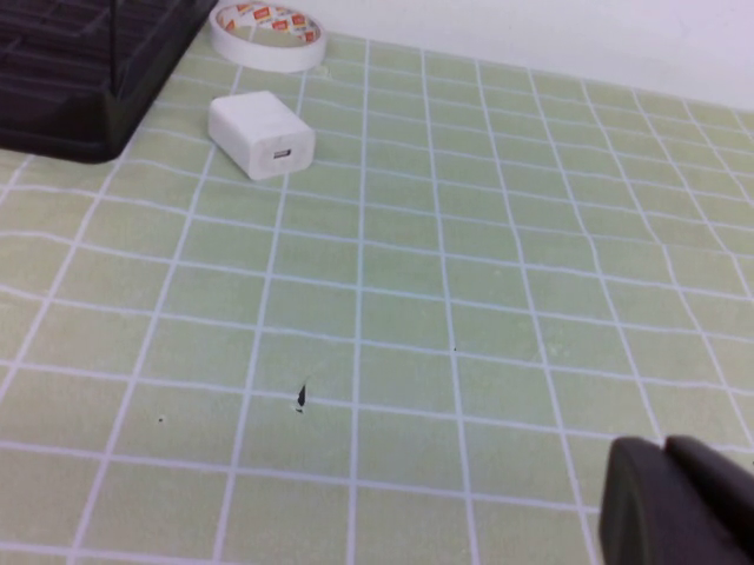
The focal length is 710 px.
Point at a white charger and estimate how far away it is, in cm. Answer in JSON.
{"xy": [255, 128], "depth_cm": 43.7}
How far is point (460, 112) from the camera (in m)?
0.58
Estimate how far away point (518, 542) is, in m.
0.29
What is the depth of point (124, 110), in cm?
44.0
